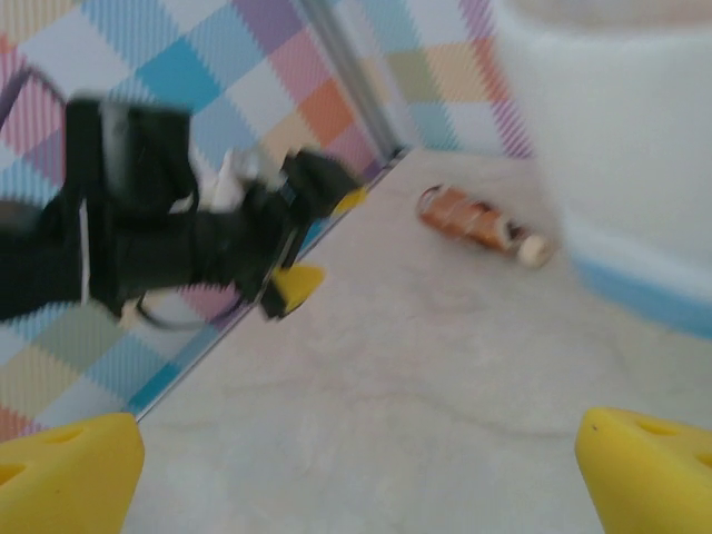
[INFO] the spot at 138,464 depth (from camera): 9.3 cm.
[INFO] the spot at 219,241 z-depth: 30.4 cm.
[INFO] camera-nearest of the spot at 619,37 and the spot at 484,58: The spot at 619,37.
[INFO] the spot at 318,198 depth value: 31.5 cm.
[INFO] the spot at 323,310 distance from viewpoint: 59.1 cm.
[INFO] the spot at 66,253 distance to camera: 24.1 cm.
